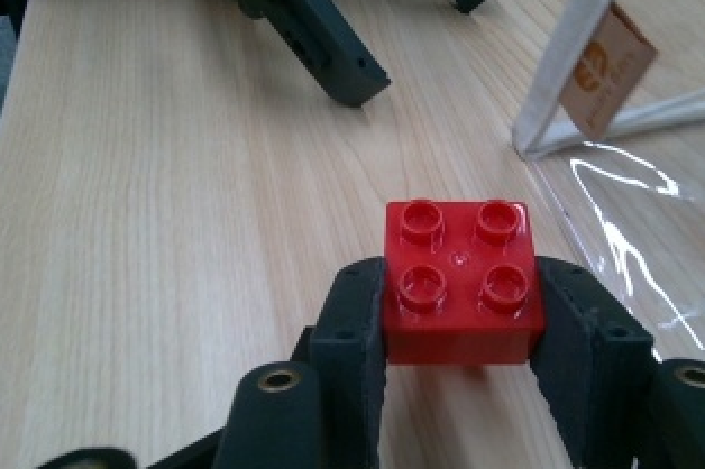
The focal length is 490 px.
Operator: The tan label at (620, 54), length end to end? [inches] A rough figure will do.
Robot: Around 1 in, longest side.
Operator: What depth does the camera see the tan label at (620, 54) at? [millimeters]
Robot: It's about 116 mm away.
